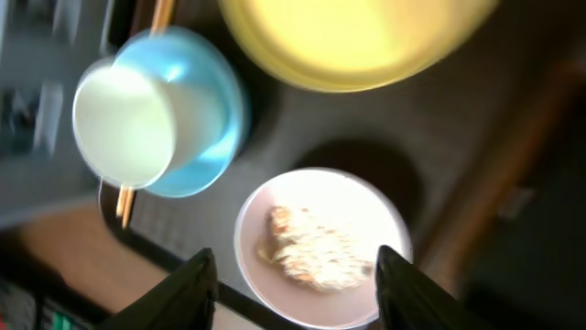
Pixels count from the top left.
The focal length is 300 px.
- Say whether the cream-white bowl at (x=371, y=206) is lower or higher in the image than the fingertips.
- Higher.
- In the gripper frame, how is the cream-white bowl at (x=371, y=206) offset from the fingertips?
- Right: 59 mm, down: 49 mm and forward: 115 mm.
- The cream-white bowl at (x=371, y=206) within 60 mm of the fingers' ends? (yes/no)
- No.
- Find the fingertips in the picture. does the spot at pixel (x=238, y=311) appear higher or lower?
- Lower.
